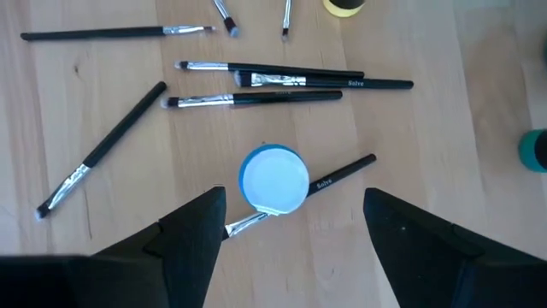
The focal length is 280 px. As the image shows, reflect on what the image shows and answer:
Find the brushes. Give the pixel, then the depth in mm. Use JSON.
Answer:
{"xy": [295, 79], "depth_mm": 209}

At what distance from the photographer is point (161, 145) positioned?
0.209 m

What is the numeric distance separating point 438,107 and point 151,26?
0.233m

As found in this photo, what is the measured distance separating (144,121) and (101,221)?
0.081 metres

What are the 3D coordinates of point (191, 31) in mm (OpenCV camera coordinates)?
(-63, -93, 213)

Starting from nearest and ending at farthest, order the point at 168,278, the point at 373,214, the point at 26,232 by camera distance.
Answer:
the point at 168,278, the point at 373,214, the point at 26,232

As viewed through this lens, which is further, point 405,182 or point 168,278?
point 405,182

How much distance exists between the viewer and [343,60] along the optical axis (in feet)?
0.710

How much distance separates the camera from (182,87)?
0.693 feet

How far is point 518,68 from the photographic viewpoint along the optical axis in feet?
0.724

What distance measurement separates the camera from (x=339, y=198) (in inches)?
8.33

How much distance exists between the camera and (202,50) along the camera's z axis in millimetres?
213

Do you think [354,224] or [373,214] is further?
[354,224]

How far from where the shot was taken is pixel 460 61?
0.720 ft

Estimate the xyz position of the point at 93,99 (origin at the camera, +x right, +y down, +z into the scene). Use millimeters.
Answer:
(-136, -40, 209)

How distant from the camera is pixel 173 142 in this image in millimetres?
209

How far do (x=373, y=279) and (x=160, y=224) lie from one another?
19.1cm

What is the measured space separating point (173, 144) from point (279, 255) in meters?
0.116
